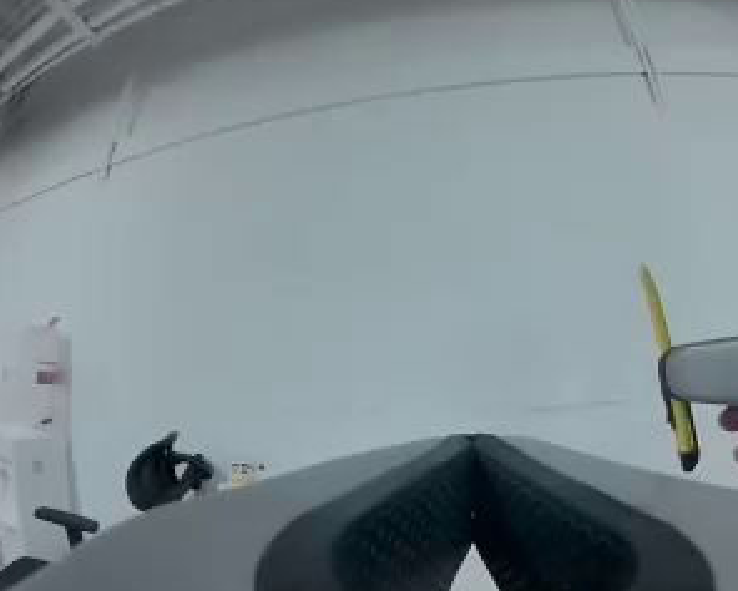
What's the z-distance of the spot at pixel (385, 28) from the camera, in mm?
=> 1381 mm
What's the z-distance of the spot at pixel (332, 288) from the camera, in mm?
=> 1237 mm
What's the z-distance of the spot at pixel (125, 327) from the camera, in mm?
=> 1600 mm
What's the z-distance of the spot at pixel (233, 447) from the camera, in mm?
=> 1288 mm
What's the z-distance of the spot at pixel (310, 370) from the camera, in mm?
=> 1219 mm
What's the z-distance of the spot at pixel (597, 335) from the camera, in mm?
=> 903 mm
